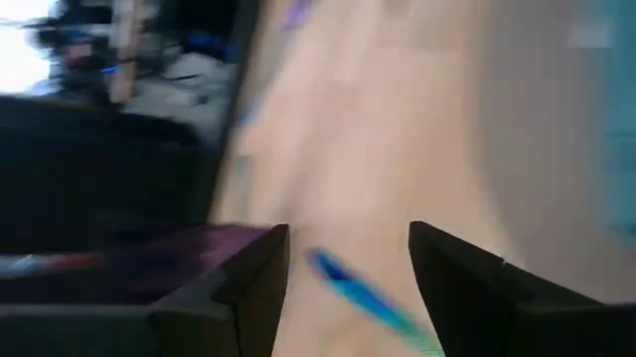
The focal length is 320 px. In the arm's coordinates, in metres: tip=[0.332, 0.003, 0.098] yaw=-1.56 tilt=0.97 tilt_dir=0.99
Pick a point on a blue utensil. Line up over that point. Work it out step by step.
Blue utensil: at (363, 293)
Where the gripper would land: (491, 231)
Offset right in the image: about -0.104 m
Offset up in the image: about -0.050 m
Image right, in the arm's axes = (cos(yaw), sin(yaw)) = (cos(-1.56), sin(-1.56)) = (0.011, -1.000)
Image up, in the arm's axes = (-sin(yaw), cos(yaw)) = (1.000, 0.011)
Move = offset right * image right + offset up * image up = -0.104 * (0.011, -1.000) + (-0.050) * (1.000, 0.011) = (-0.051, 0.103) m
Target = tip + move = (0.332, 0.003) + (-0.051, 0.103) = (0.281, 0.106) m
Length of the move = sqrt((-0.051)^2 + 0.103^2) = 0.115 m
Lined up to begin with (within 0.02 m)? 0.115 >= 0.02, so no
